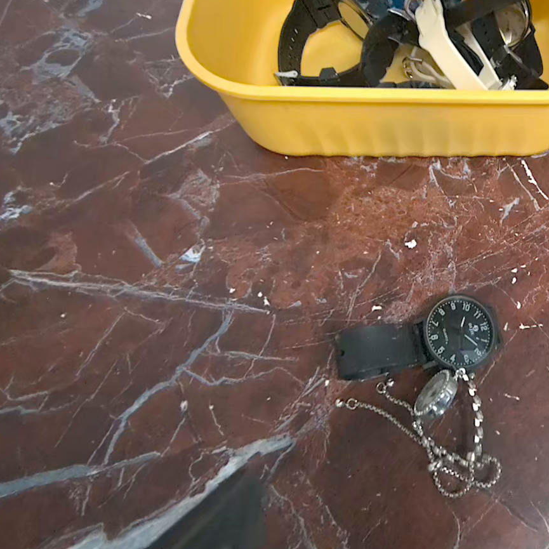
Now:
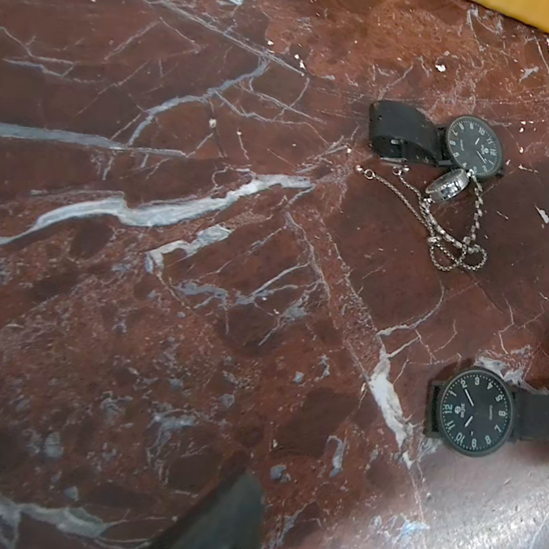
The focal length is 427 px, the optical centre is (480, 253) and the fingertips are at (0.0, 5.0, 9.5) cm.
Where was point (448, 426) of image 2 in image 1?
out of view
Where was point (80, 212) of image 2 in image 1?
out of view
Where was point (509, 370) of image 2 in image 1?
out of view
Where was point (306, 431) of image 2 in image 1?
out of view
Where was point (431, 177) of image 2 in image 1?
[421, 382]
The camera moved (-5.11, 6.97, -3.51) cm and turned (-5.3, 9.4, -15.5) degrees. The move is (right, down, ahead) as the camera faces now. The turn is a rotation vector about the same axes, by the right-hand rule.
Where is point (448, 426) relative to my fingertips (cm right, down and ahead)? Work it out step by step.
Same point in image 1: out of view, so can't triangulate
Depth by eye ≈ 21.0 cm
Right of the camera ≈ -1.6 cm
Down from the camera ≈ 8.0 cm
From the fingertips = (right, down, depth) − fingertips = (-1.6, 8.0, 21.0) − (0.0, 5.0, 9.5) = (-1.6, 3.0, 11.5) cm
Would the fingertips close on that exact spot? no
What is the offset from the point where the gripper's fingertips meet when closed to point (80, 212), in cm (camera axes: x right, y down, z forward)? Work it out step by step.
Same point in image 1: out of view, so can't triangulate
Depth by eye ≈ 19.1 cm
Right of the camera = (x − centre x) × depth ÷ focal length = (80 − 480) × 19.1 ÷ 427 = -17.9 cm
Down from the camera = (y − centre y) × depth ÷ focal length = (212 − 253) × 19.1 ÷ 427 = -1.8 cm
From the fingertips = (right, down, depth) − fingertips = (-17.9, -1.8, 19.1) − (0.0, 5.0, 9.5) = (-17.9, -6.8, 9.6) cm
Would the fingertips close on that exact spot? no
